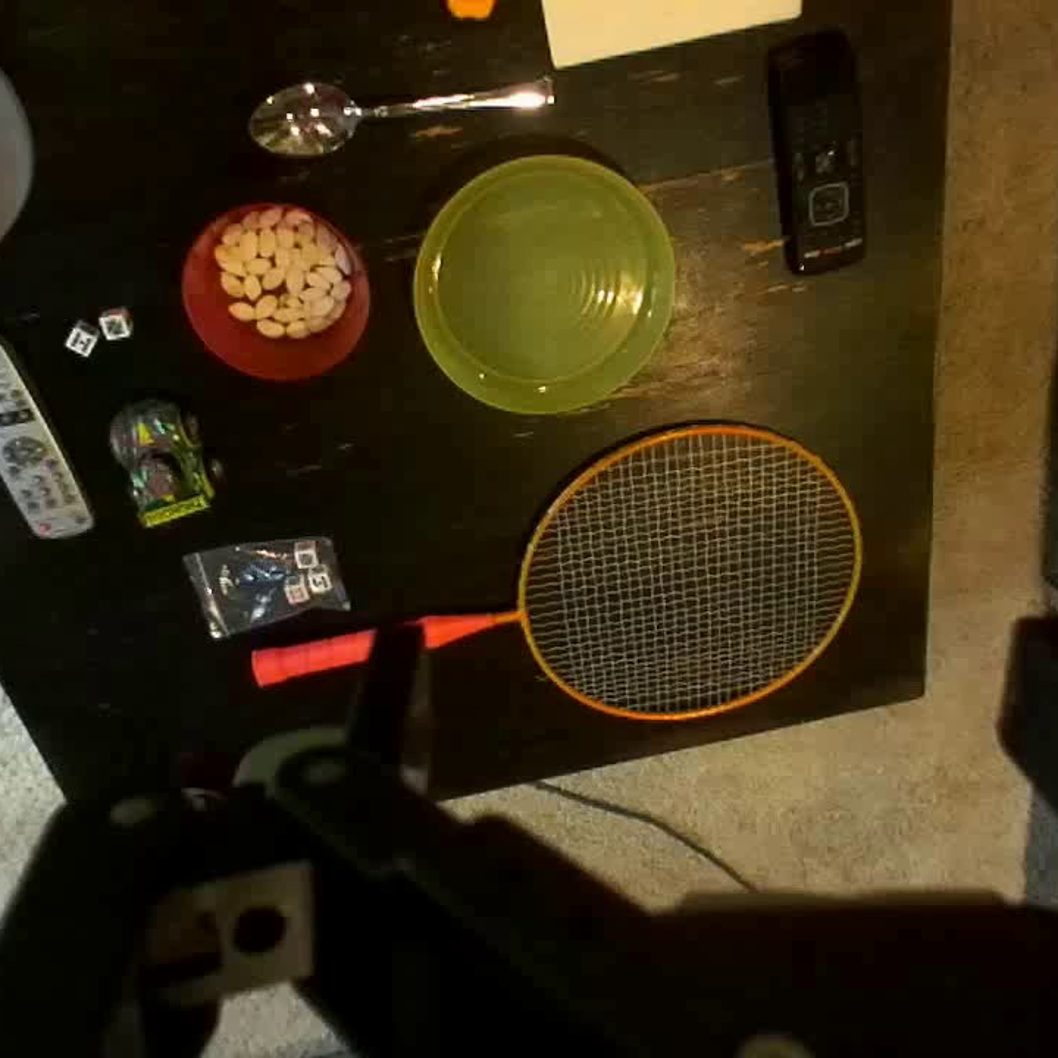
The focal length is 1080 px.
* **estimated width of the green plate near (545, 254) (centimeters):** 18
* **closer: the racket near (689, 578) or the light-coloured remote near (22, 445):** light-coloured remote
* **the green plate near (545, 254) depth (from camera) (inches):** 30
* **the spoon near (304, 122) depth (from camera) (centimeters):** 68
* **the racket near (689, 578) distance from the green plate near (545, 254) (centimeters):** 31
